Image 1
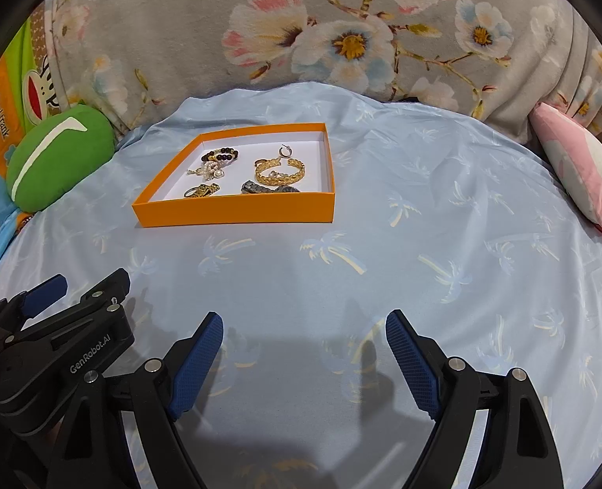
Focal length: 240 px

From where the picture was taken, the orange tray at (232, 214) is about 0.212 meters away.
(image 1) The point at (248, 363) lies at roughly 0.126 meters from the camera.
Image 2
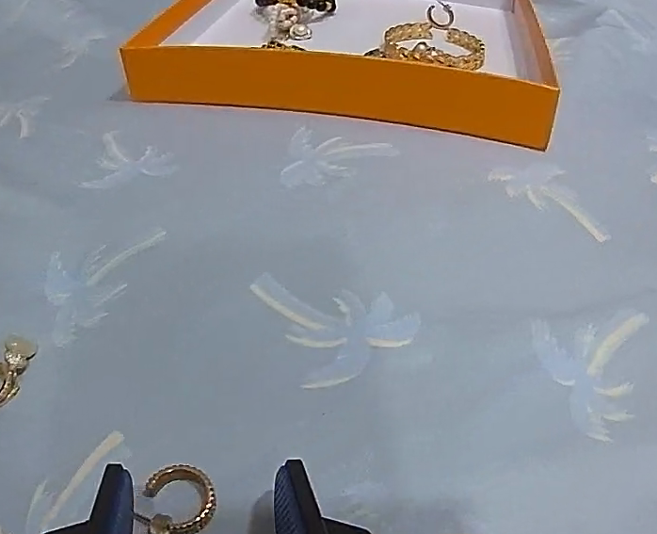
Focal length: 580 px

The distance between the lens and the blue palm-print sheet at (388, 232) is 0.202 meters.
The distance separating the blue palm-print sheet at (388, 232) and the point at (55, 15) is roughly 0.353 meters.
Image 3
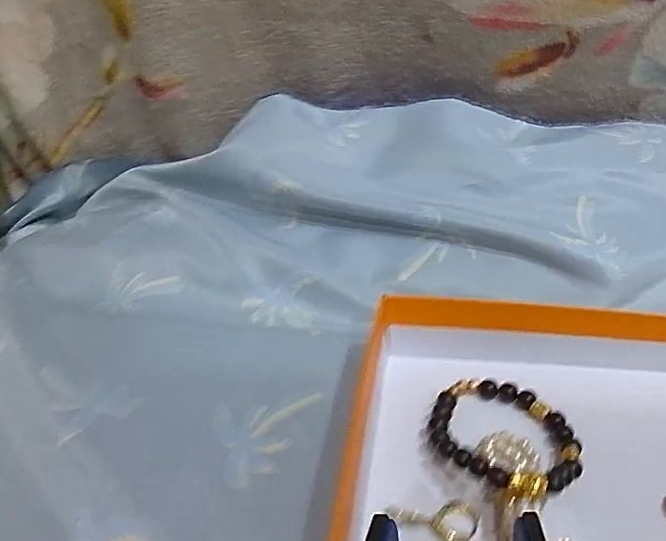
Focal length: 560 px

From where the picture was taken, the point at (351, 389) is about 0.224 meters away.
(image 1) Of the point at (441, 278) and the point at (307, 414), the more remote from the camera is the point at (441, 278).
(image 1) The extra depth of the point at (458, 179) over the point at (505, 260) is 0.085 meters.
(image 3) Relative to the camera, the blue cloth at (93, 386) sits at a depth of 0.226 meters.
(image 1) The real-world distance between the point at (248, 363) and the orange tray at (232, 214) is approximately 0.132 meters.
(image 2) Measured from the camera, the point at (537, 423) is 0.145 meters away.
